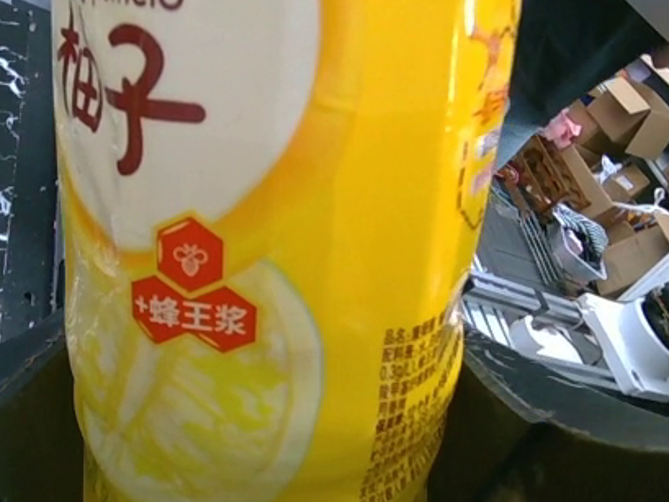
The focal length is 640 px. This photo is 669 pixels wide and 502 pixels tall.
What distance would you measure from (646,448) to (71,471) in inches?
3.50

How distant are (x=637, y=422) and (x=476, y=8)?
5.2 centimetres

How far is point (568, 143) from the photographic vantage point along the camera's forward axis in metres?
3.506

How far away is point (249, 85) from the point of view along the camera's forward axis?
0.061 meters

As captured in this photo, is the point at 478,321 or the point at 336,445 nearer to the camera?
the point at 336,445

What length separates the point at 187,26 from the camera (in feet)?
0.197

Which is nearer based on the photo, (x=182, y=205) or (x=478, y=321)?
(x=182, y=205)

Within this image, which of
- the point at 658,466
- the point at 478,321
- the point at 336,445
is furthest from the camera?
the point at 478,321

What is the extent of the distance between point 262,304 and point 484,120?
0.032 meters

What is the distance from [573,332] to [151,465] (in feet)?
3.204

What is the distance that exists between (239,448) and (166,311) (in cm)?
1.9

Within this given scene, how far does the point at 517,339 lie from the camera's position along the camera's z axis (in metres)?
0.861

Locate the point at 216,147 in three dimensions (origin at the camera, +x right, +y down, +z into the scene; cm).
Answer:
(-1.2, -1.0, 6.4)

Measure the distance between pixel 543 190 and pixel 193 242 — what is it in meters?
3.719

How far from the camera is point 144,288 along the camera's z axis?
71 mm

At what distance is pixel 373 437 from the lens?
80 millimetres

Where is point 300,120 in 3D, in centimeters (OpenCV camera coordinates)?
(-0.3, -1.3, 6.3)

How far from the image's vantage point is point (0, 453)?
0.261 feet

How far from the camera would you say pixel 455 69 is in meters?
0.065

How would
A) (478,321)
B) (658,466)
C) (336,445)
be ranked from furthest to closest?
1. (478,321)
2. (336,445)
3. (658,466)

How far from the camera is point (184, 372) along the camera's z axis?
0.074 metres

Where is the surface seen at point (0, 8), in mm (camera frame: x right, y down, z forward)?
(-335, -243, 595)

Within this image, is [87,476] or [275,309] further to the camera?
[87,476]
